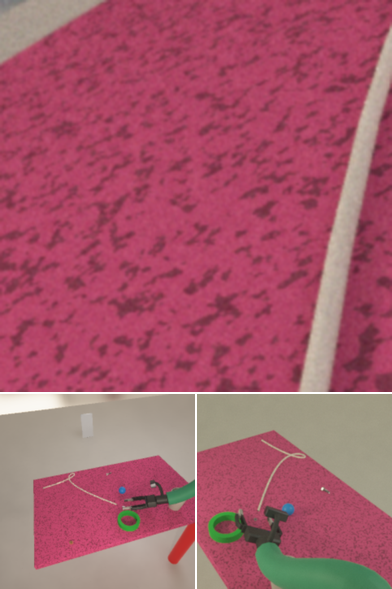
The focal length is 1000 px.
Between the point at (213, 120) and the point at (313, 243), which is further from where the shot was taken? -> the point at (213, 120)
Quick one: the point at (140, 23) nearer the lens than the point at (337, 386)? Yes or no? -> no
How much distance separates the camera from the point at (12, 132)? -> about 45.8 cm
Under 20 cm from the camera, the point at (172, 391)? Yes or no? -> no
